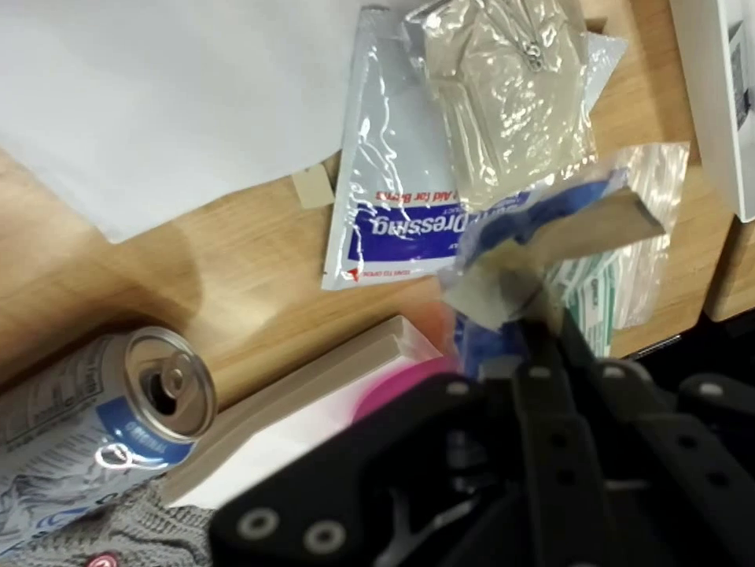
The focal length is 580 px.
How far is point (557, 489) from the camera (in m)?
0.084
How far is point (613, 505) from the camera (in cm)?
8.7
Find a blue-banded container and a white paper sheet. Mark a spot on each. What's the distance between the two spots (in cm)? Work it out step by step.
Blue-banded container: pixel (102, 422), depth ≈ 22.6 cm
White paper sheet: pixel (161, 103), depth ≈ 18.5 cm
Difference across the image ≈ 12.0 cm
Depth difference = 22.6 − 18.5 = 4.1 cm
Distance = √(difference across the image² + depth difference²) = √(12.0² + 4.1²) = 12.7 cm
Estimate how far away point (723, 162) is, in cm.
27.3
